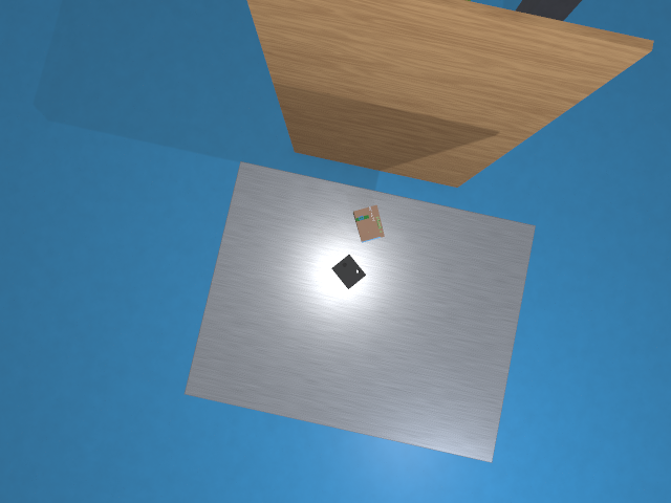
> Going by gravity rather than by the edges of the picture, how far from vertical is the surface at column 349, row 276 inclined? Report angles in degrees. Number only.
90
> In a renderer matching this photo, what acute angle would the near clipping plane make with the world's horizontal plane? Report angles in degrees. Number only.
4
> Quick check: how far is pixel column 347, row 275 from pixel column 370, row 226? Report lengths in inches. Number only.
5.4
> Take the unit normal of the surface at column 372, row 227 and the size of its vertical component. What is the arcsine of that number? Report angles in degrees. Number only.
73
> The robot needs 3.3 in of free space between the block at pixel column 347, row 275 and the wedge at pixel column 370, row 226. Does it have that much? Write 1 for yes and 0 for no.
0
